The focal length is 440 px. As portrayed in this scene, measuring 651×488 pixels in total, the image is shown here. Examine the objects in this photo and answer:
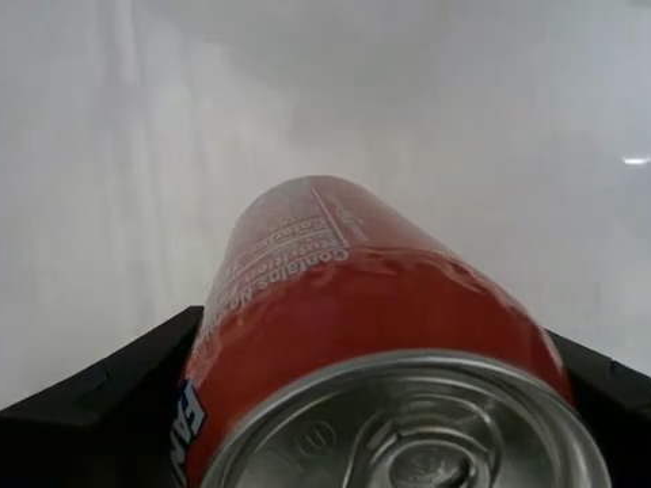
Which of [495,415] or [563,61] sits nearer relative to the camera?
[495,415]

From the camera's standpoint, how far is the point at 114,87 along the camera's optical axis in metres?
0.196

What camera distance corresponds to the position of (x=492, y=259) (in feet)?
0.665

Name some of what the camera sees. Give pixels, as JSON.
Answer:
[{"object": "red can", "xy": [370, 298]}]

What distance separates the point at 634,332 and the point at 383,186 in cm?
13.0

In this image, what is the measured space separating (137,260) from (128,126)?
6.2cm

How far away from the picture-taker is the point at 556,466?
0.069 meters

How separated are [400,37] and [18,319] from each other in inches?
8.59

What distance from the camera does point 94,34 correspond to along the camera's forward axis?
7.76 inches

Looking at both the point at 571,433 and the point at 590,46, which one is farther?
the point at 590,46

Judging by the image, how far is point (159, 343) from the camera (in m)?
0.081

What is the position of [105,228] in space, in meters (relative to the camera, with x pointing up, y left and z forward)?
(0.007, 0.101, 0.193)

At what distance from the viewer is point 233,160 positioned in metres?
0.198

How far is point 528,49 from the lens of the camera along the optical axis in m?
0.208

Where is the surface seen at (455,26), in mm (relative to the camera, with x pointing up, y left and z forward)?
(100, -59, 207)

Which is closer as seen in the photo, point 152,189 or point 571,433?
point 571,433

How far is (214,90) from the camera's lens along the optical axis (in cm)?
19.9

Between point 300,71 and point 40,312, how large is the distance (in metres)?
0.163
